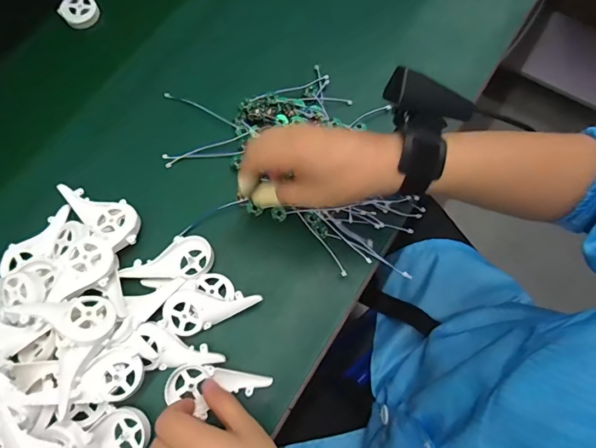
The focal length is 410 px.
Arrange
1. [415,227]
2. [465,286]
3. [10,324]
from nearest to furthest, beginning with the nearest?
1. [10,324]
2. [465,286]
3. [415,227]

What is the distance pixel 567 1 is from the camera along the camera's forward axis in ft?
4.488

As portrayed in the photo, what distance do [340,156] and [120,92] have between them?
36.6 cm

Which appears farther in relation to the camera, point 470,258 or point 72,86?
point 470,258

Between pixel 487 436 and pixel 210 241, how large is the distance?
0.297 metres

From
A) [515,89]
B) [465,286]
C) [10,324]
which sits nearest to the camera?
[10,324]

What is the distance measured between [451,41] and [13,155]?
0.573 meters

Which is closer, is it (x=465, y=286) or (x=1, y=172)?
(x=1, y=172)

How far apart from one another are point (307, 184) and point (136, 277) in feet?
0.681

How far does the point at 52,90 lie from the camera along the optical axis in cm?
52.9

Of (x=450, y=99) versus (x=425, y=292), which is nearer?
(x=450, y=99)

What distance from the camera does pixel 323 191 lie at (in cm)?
33.6

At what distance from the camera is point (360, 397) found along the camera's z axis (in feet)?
1.902

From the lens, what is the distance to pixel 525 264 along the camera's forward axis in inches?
32.64

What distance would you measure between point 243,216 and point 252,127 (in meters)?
0.105

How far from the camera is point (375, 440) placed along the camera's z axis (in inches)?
17.35

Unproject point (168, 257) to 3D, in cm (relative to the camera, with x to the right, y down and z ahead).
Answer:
(-13.5, 3.5, 42.9)

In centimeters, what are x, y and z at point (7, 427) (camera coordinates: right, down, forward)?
(-23.9, 16.7, 33.9)

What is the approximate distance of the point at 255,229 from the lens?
44.2cm

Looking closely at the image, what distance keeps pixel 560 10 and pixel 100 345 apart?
1736 millimetres

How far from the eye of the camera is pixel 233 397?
0.370 m

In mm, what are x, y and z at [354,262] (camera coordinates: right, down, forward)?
(58, 40, 427)

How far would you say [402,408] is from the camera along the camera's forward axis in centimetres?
41.7
